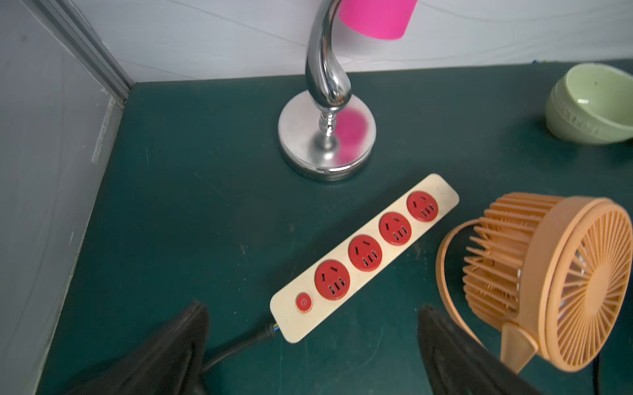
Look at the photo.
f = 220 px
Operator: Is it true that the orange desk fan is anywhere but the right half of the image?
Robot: no
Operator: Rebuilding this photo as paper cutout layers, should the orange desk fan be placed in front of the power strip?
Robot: yes
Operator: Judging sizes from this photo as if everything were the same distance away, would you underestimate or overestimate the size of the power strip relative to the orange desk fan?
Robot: underestimate
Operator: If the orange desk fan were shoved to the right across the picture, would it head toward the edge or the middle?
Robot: the edge
